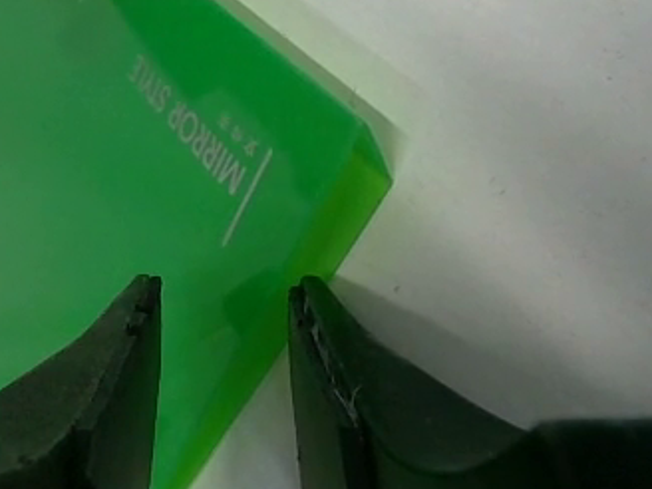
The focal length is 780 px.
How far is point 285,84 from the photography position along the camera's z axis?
0.156 metres

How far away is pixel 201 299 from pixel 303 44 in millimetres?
59

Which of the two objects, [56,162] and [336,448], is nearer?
[336,448]

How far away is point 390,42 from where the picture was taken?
0.497ft

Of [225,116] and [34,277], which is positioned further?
[34,277]

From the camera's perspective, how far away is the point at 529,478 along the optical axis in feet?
0.132

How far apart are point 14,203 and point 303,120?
126mm

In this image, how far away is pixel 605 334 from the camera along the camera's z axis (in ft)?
0.392

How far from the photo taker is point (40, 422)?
3.11 inches

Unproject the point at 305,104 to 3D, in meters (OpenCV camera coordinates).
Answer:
(-0.004, -0.027, 0.151)

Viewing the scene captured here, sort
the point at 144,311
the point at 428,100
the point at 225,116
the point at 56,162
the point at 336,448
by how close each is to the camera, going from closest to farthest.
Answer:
the point at 336,448, the point at 144,311, the point at 428,100, the point at 225,116, the point at 56,162

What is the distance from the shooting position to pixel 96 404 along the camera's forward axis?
0.085 m

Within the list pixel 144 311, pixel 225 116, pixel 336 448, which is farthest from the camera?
pixel 225 116

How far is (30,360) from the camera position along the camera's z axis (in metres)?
0.219

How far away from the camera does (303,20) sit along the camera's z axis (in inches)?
6.63

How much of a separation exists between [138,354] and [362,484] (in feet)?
0.169

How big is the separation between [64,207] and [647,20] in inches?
6.09

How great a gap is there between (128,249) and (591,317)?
111mm

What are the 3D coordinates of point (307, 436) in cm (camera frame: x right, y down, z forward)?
(-0.3, 2.6, 11.1)

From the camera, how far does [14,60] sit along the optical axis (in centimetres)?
24.8

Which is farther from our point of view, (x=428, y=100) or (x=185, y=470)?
(x=185, y=470)

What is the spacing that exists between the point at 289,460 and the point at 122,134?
0.304ft

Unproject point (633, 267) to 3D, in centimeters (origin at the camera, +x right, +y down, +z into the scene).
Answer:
(4.3, 0.3, 11.8)
